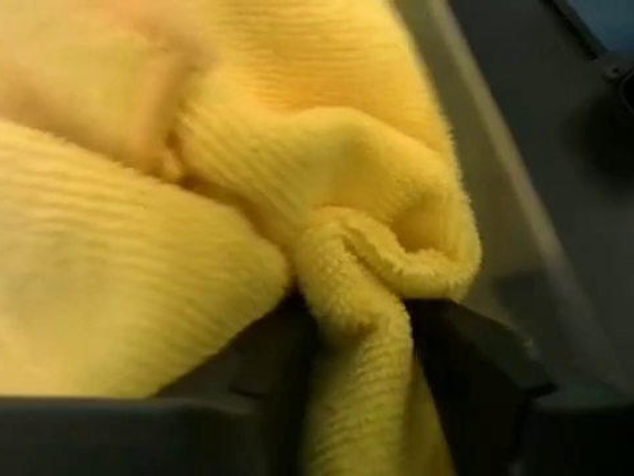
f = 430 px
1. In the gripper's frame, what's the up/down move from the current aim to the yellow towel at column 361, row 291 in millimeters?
up by 16 mm
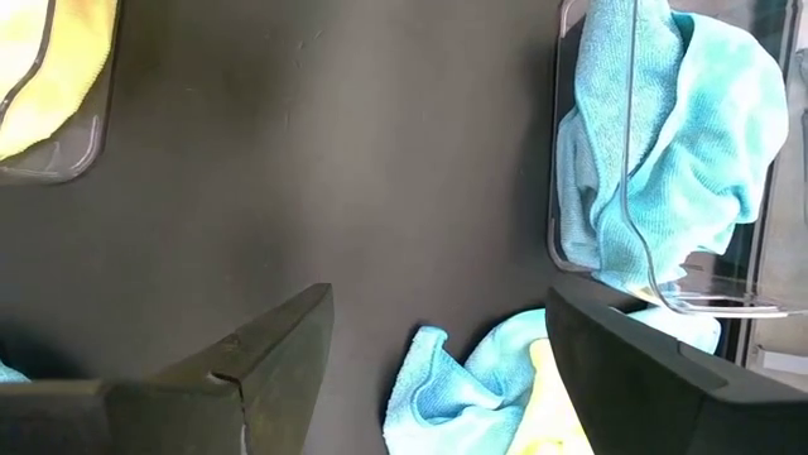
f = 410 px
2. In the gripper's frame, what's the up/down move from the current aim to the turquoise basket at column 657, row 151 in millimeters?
up by 9 mm
